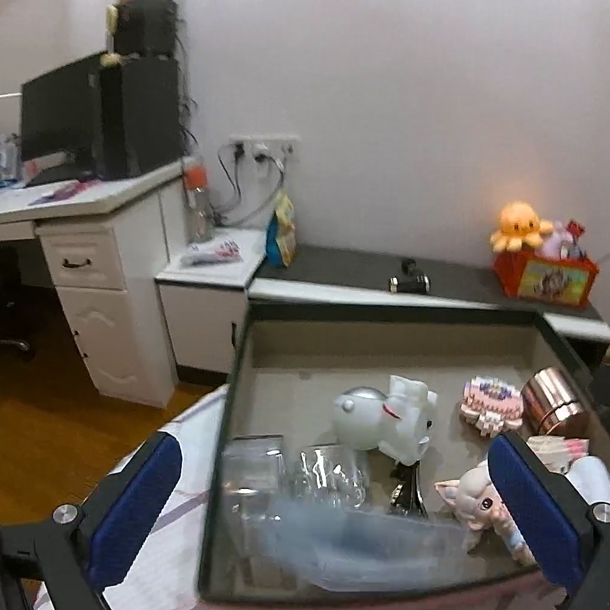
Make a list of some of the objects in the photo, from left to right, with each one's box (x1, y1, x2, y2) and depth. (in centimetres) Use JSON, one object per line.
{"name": "black computer monitor", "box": [20, 54, 102, 185], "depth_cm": 91.2}
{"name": "black computer tower", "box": [92, 57, 186, 180], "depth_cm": 86.0}
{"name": "translucent plastic container", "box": [257, 499, 466, 592], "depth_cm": 14.8}
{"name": "white astronaut figurine", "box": [332, 375, 437, 465], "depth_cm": 21.1}
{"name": "pink pig figurine", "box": [435, 461, 535, 565], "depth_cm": 18.6}
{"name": "orange octopus plush toy", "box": [490, 201, 553, 253], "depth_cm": 101.2}
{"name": "red toy box", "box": [493, 249, 599, 307], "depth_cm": 105.4}

